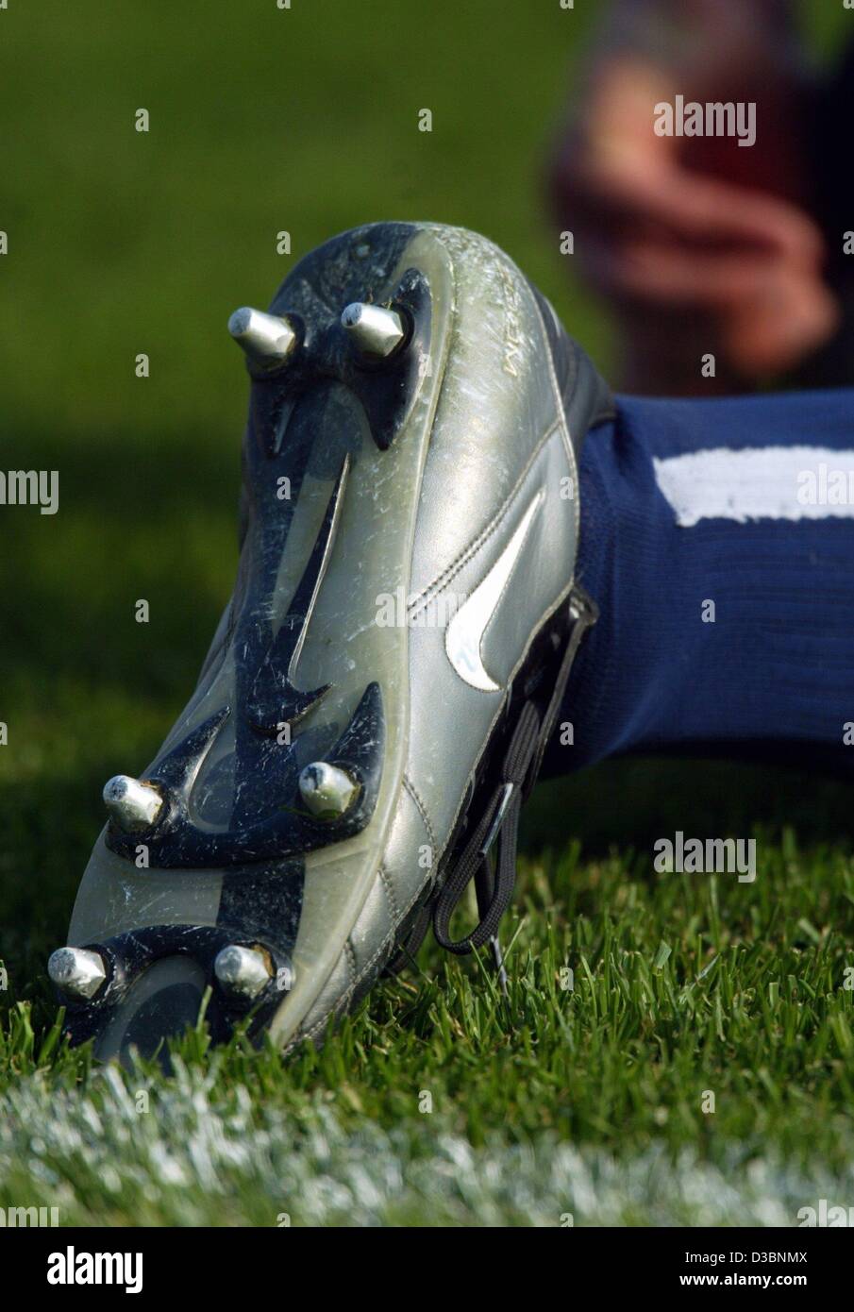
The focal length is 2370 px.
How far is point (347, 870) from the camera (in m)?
0.73
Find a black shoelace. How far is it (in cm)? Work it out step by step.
Position in the image: (504, 815)
Edges: (457, 952), (582, 595)
Size in pixels = √((582 - 457)² + (952 - 595)²) = 378 px
Real size ≈ 12.5 cm
Distance from the camera = focal length × real size / size in pixels = 2370 × 12.5 / 378 = 78.4 cm
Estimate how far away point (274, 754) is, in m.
0.75
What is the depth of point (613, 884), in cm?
89.5
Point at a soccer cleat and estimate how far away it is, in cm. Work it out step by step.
Position in the image: (353, 656)
Edges: (222, 1036), (497, 249)
Size in pixels = √((497 - 222)² + (1036 - 249)²) = 834 px
Real size ≈ 27.0 cm
Distance from the camera = focal length × real size / size in pixels = 2370 × 27.0 / 834 = 76.7 cm
